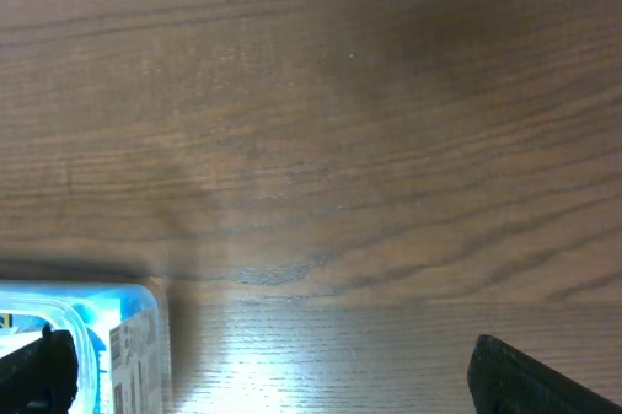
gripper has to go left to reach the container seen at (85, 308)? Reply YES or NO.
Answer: YES
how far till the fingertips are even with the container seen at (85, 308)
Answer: ~10.9 centimetres
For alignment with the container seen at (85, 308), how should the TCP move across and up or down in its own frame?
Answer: left 10.5 centimetres; down 6.7 centimetres
